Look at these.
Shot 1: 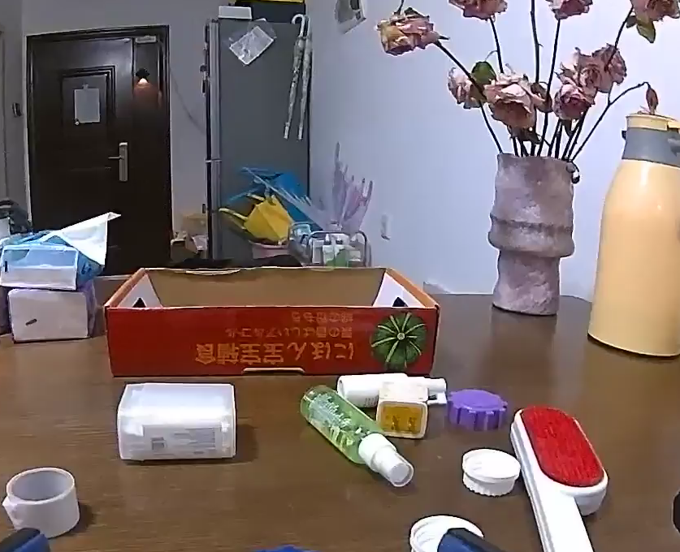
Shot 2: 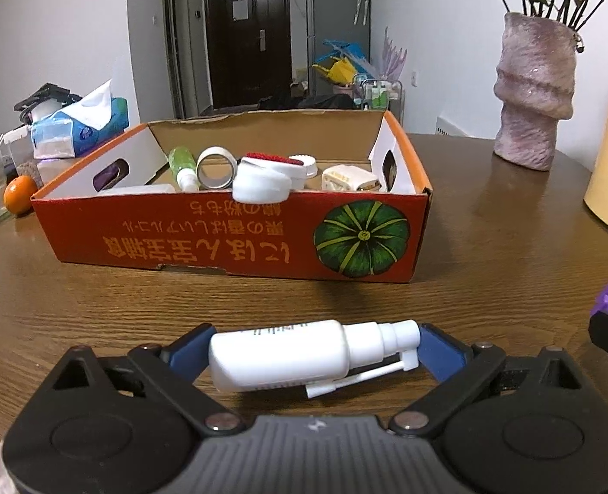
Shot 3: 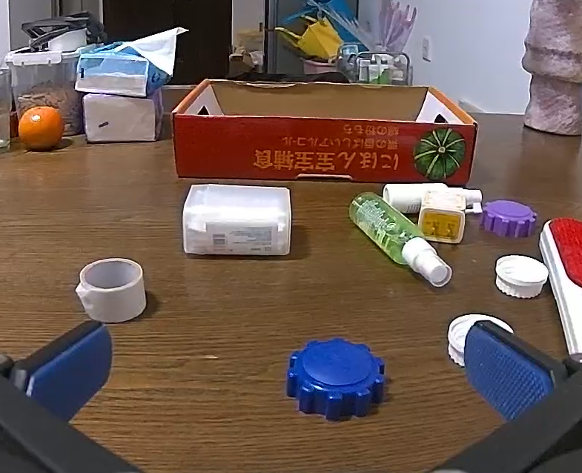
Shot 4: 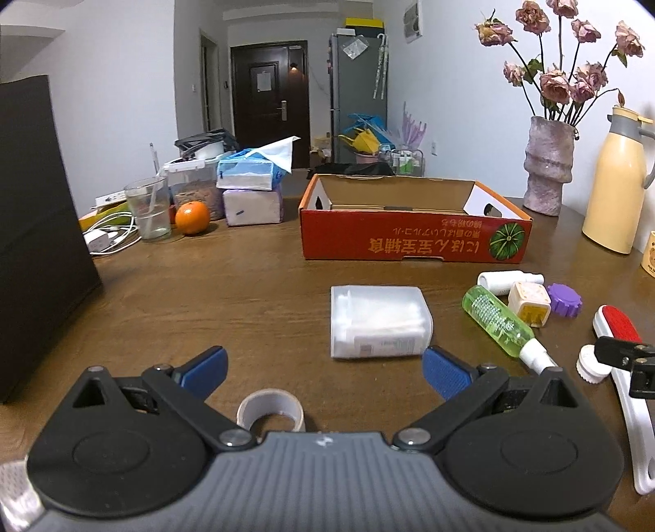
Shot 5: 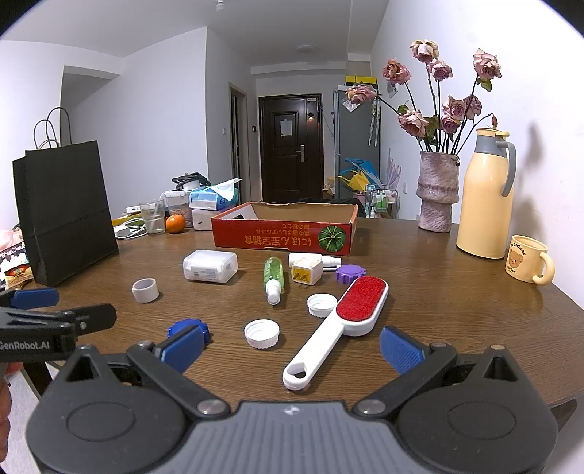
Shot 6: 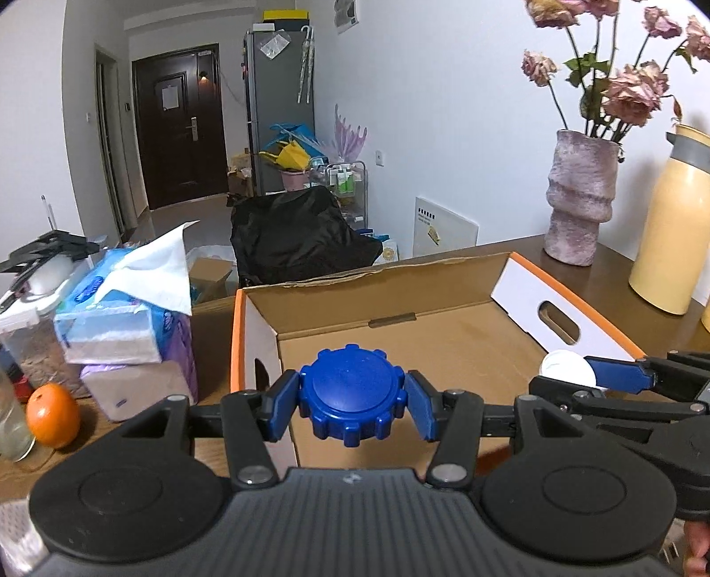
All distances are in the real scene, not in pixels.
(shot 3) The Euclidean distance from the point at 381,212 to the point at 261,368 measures 190 millimeters.
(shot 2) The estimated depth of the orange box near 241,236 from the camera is 205 millimeters.
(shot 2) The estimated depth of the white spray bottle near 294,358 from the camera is 126 millimeters.
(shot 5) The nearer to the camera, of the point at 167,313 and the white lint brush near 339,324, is the white lint brush near 339,324.
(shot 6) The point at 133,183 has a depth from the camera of 3235 millimeters.
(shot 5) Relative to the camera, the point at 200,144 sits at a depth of 2759 millimeters.
